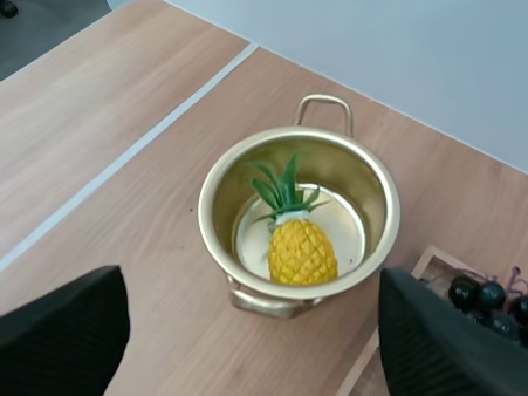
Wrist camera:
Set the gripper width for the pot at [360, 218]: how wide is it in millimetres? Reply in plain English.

162 millimeters wide.

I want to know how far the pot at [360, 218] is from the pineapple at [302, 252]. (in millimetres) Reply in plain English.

Best guess: 94 millimeters.

